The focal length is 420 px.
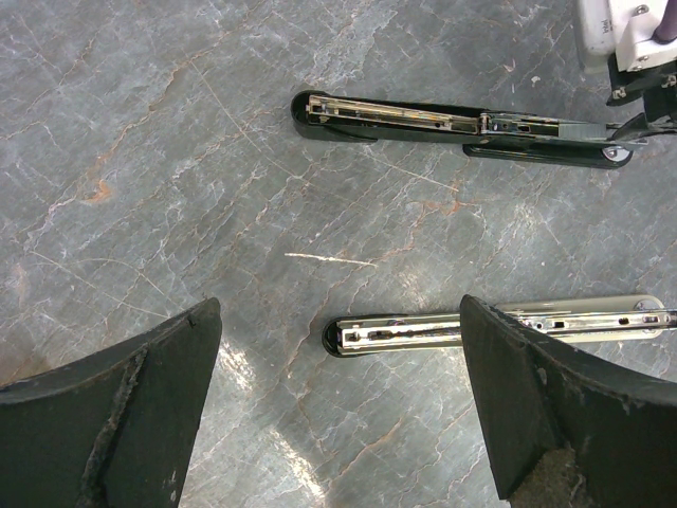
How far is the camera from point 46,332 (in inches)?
10.68

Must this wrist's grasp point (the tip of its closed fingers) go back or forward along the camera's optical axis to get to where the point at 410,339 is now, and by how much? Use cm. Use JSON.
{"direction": "forward", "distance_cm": 13.8}

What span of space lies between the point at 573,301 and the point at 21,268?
40.4cm

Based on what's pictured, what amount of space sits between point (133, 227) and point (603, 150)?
0.37m

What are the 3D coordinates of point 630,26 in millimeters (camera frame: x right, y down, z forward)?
(116, -92, 167)

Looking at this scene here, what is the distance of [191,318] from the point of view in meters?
0.12

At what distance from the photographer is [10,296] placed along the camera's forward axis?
0.884 ft

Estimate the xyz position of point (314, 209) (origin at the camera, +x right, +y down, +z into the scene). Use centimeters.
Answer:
(-2.3, -3.4, 30.8)

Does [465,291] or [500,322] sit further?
[465,291]

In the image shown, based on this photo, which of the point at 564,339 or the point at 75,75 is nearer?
the point at 75,75

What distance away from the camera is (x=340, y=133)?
0.997 ft

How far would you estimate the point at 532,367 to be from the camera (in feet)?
0.30

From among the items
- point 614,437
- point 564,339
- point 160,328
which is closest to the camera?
point 614,437

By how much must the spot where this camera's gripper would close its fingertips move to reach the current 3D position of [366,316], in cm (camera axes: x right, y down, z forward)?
(1.8, 2.5, 15.1)

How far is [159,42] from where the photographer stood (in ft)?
0.98

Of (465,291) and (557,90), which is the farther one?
(557,90)

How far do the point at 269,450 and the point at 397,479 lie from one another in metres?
0.10

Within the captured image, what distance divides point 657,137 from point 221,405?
42.6 cm

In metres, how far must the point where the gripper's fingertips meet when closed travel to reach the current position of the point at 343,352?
0.14

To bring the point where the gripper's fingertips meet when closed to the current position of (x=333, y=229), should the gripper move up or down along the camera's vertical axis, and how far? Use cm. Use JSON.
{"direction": "up", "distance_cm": 3.9}

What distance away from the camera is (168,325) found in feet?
0.38

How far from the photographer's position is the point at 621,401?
0.06 meters

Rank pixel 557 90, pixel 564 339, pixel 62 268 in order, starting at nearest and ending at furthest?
pixel 62 268 < pixel 564 339 < pixel 557 90

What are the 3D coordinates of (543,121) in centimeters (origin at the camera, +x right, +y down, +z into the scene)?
(15.1, -10.2, 31.4)

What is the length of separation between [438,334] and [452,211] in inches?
3.89

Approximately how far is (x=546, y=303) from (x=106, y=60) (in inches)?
14.76

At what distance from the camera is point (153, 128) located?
0.961ft
